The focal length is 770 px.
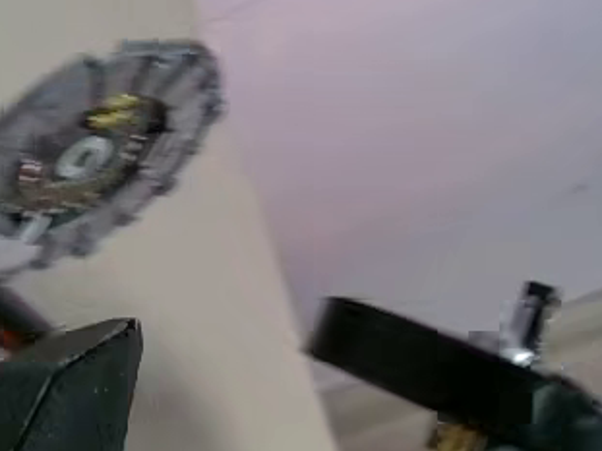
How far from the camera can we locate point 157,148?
22.5 cm

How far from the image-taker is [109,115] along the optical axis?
199 mm

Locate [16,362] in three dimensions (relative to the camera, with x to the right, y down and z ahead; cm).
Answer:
(-3.0, 1.5, 8.0)

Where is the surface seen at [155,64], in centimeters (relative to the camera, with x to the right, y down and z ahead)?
(-3.7, -4.0, 19.7)

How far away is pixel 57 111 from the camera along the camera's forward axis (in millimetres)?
182

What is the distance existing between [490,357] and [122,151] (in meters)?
0.12

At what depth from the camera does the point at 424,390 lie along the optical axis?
224 mm

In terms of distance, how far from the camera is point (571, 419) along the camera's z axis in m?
0.23

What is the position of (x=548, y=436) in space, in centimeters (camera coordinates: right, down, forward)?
(7.4, 6.3, 22.3)

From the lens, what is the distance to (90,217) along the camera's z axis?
0.23m

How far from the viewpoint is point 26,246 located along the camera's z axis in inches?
8.36

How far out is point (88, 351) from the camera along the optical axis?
8.6cm

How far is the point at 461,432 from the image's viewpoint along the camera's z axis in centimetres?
23.5

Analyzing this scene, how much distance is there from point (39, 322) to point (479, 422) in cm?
13.9
